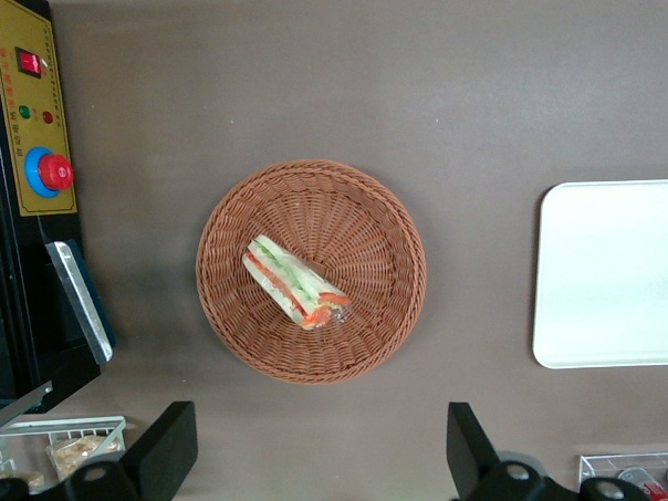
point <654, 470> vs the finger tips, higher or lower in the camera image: lower
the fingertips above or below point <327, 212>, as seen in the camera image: below
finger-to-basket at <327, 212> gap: 0.423 meters
